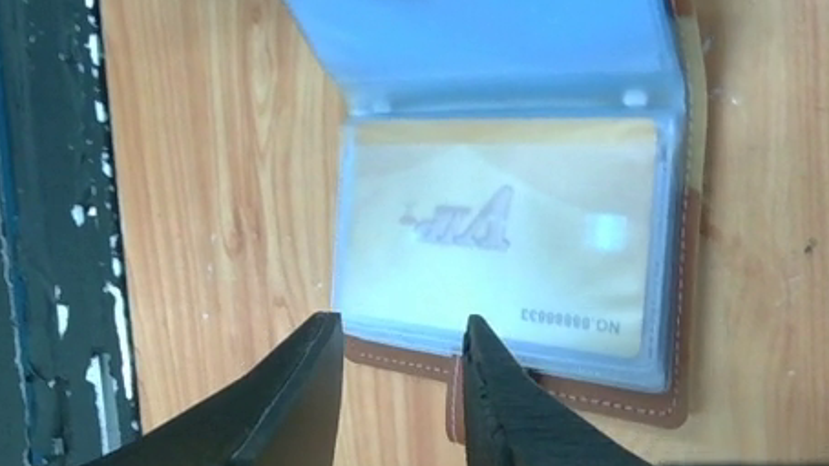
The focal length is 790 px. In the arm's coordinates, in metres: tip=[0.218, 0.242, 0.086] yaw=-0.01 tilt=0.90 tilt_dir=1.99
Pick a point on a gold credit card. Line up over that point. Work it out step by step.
Gold credit card: at (501, 207)
Where the gripper would land: (506, 293)
Offset right in the picture ≈ -0.002 m
Offset up in the picture ≈ 0.021 m
Picture right, in the arm's axes = (cos(yaw), sin(yaw)) = (cos(-0.01), sin(-0.01)) = (1.000, -0.010)
Picture up, in the arm's axes = (-sin(yaw), cos(yaw)) = (0.010, 1.000)
Move = offset right × picture right + offset up × picture up = -0.002 × (1.000, -0.010) + 0.021 × (0.010, 1.000) = (-0.002, 0.021) m
New position = tip + move = (0.218, 0.242) + (-0.002, 0.021) = (0.216, 0.263) m
Distance to move = √((-0.002)² + 0.021²) = 0.021 m
Lined up before the move (within 0.02 m)? 0.021 ≥ 0.02, so no
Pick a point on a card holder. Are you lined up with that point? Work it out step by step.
Card holder: at (523, 134)
Where the gripper would land: (506, 293)
Offset right in the picture ≈ 0.004 m
Offset up in the picture ≈ 0.039 m
Picture right, in the arm's axes = (cos(yaw), sin(yaw)) = (cos(-0.01), sin(-0.01)) = (1.000, -0.010)
Picture up, in the arm's axes = (-sin(yaw), cos(yaw)) = (0.010, 1.000)
Move = offset right × picture right + offset up × picture up = 0.004 × (1.000, -0.010) + 0.039 × (0.010, 1.000) = (0.004, 0.039) m
New position = tip + move = (0.218, 0.242) + (0.004, 0.039) = (0.222, 0.281) m
Distance to move = √(0.004² + 0.039²) = 0.039 m
Lined up (within 0.02 m)? 0.039 ≥ 0.02, so no
